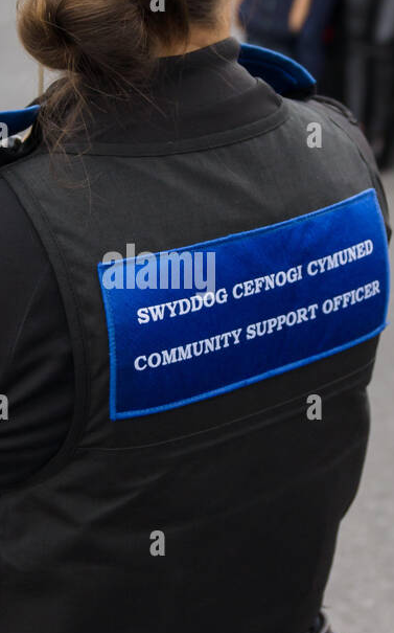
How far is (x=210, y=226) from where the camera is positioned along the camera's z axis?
1.61m

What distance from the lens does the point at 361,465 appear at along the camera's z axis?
1.89m

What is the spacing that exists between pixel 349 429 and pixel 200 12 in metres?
0.46

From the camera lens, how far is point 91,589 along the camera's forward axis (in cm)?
162

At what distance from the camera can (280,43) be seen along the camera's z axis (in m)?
8.31

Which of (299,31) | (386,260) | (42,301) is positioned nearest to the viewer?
(42,301)

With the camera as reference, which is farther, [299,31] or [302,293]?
[299,31]

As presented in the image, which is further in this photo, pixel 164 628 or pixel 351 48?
pixel 351 48

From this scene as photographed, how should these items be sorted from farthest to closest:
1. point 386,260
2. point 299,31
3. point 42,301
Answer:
point 299,31 > point 386,260 > point 42,301

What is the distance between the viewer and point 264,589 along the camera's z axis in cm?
174

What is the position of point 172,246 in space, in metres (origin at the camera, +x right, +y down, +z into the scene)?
(-0.02, -0.06, 1.59)

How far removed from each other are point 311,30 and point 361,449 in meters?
6.63

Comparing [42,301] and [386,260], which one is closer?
[42,301]

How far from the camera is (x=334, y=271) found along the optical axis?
5.70 feet

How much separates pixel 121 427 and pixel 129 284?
0.43 ft

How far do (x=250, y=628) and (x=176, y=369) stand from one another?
300mm

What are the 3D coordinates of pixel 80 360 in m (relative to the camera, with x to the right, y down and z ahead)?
(-0.10, 0.04, 1.55)

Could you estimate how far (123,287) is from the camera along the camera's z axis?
5.11 ft

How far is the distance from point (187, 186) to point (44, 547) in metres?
0.35

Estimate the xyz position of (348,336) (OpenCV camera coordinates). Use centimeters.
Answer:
(15, 2, 178)

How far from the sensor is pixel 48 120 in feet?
5.20

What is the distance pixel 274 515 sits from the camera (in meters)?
1.72

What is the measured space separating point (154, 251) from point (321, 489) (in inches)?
13.5
